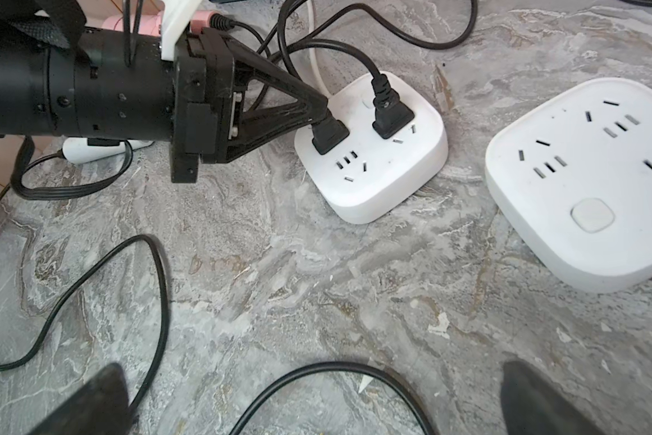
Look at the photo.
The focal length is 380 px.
**Question:** How should I move, left or right, to get my gripper in line with the plugged power strip at (374,181)?
**Answer:** Right

**Question:** how much distance between gripper fingers and the black plug at (328,137)
Use cm.
**Answer:** Approx. 19.9cm

**Question:** The plugged power strip at (374,181) — how far ahead of the fingertips along the approach axis? Use cm.
**Answer:** Approx. 16.4cm

